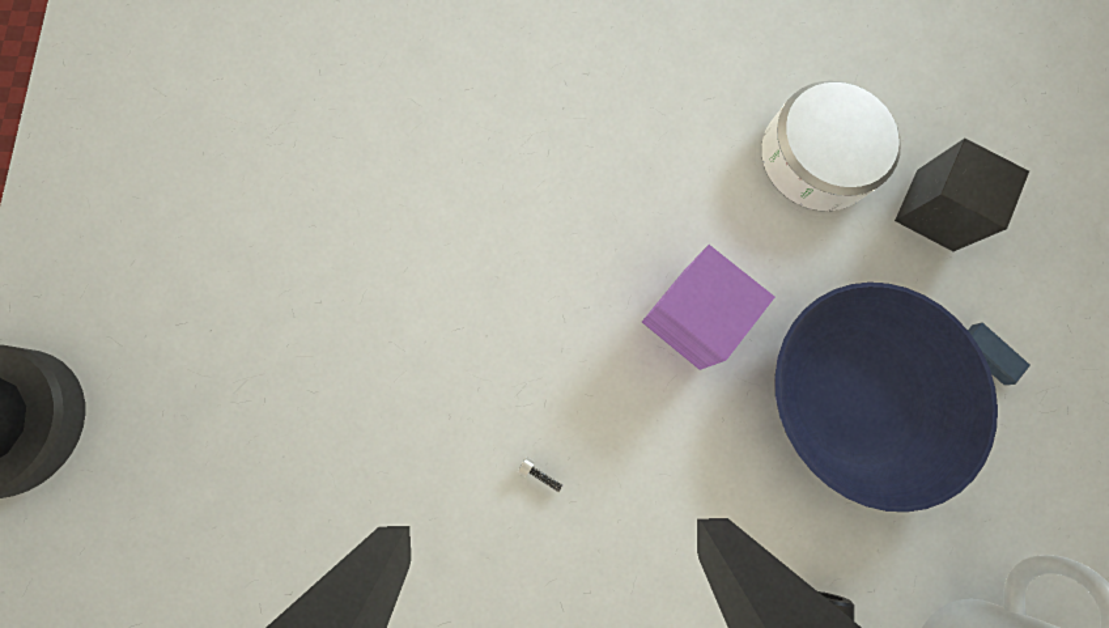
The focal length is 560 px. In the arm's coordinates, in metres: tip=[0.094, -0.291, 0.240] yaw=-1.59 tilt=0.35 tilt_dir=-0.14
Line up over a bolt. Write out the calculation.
Bolt: at (538, 474)
Where the gripper would land: (534, 467)
Offset right in the image ≈ 0.002 m
Offset up in the image ≈ -0.004 m
Image right, in the arm's axes = (cos(yaw), sin(yaw)) = (cos(-1.59), sin(-1.59)) = (-0.019, -1.000)
Image up, in the arm's axes = (-sin(yaw), cos(yaw)) = (1.000, -0.019)
Move = offset right × image right + offset up × image up = 0.002 × (-0.019, -1.000) + (-0.004) × (1.000, -0.019) = (-0.004, -0.002) m
Target = tip + move = (0.094, -0.291) + (-0.004, -0.002) = (0.090, -0.293) m
Length of the move = √((-0.004)² + (-0.002)²) = 0.004 m
Lined up before the move (within 0.02 m)? 0.004 < 0.02, so yes
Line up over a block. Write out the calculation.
Block: at (708, 309)
Where the gripper would land: (534, 467)
Offset right in the image ≈ 0.101 m
Offset up in the image ≈ 0.089 m
Image right, in the arm's axes = (cos(yaw), sin(yaw)) = (cos(-1.59), sin(-1.59)) = (-0.019, -1.000)
Image up, in the arm's axes = (-sin(yaw), cos(yaw)) = (1.000, -0.019)
Move = offset right × image right + offset up × image up = 0.101 × (-0.019, -1.000) + 0.089 × (1.000, -0.019) = (0.087, -0.103) m
Target = tip + move = (0.094, -0.291) + (0.087, -0.103) = (0.181, -0.394) m
Length of the move = √(0.087² + (-0.103)²) = 0.135 m
Lined up before the move (within 0.02 m)? 0.135 ≥ 0.02, so no
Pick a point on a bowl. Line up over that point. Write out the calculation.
Bowl: at (886, 397)
Where the gripper would land: (534, 467)
Offset right in the image ≈ 0.232 m
Offset up in the image ≈ 0.039 m
Image right, in the arm's axes = (cos(yaw), sin(yaw)) = (cos(-1.59), sin(-1.59)) = (-0.019, -1.000)
Image up, in the arm's axes = (-sin(yaw), cos(yaw)) = (1.000, -0.019)
Move = offset right × image right + offset up × image up = 0.232 × (-0.019, -1.000) + 0.039 × (1.000, -0.019) = (0.035, -0.233) m
Target = tip + move = (0.094, -0.291) + (0.035, -0.233) = (0.129, -0.524) m
Length of the move = √(0.035² + (-0.233)²) = 0.236 m
Lined up before the move (within 0.02 m)? 0.236 ≥ 0.02, so no
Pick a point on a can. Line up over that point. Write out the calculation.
Can: at (831, 145)
Where the gripper would land: (534, 467)
Offset right in the image ≈ 0.198 m
Offset up in the image ≈ 0.203 m
Image right, in the arm's axes = (cos(yaw), sin(yaw)) = (cos(-1.59), sin(-1.59)) = (-0.019, -1.000)
Image up, in the arm's axes = (-sin(yaw), cos(yaw)) = (1.000, -0.019)
Move = offset right × image right + offset up × image up = 0.198 × (-0.019, -1.000) + 0.203 × (1.000, -0.019) = (0.199, -0.202) m
Target = tip + move = (0.094, -0.291) + (0.199, -0.202) = (0.293, -0.493) m
Length of the move = √(0.199² + (-0.202)²) = 0.284 m
Lined up before the move (within 0.02 m)? 0.284 ≥ 0.02, so no
